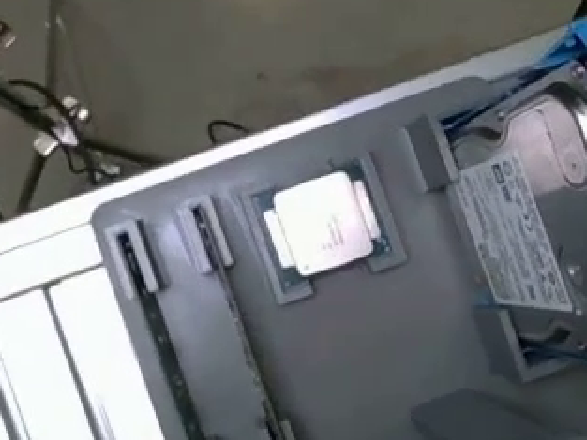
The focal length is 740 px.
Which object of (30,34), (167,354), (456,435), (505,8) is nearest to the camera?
(456,435)

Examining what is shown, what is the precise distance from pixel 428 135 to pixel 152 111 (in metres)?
0.94

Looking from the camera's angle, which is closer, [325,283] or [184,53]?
[325,283]

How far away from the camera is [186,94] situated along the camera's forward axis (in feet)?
4.04

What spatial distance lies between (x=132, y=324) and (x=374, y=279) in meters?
0.12

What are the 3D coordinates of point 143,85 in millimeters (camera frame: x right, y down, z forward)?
(-251, -225, 1226)

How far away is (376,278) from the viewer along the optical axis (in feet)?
1.19

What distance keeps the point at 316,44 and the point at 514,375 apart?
1.00 meters

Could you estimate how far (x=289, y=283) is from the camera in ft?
1.15

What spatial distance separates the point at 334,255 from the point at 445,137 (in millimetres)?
73

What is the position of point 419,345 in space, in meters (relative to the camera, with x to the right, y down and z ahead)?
(0.060, 0.061, 0.362)

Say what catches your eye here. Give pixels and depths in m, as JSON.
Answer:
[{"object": "grey parts tray", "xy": [188, 298], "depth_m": 0.353}, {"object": "ram", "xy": [246, 347], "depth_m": 0.346}, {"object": "CPU", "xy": [321, 225], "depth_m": 0.348}, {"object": "hard drive", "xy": [569, 233], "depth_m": 0.254}]

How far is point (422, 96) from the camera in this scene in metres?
0.37

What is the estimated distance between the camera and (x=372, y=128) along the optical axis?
0.37 metres

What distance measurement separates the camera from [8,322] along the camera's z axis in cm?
35.5

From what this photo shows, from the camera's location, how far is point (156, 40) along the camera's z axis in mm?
1236

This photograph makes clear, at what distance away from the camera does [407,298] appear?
0.36m

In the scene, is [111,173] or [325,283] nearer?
[325,283]
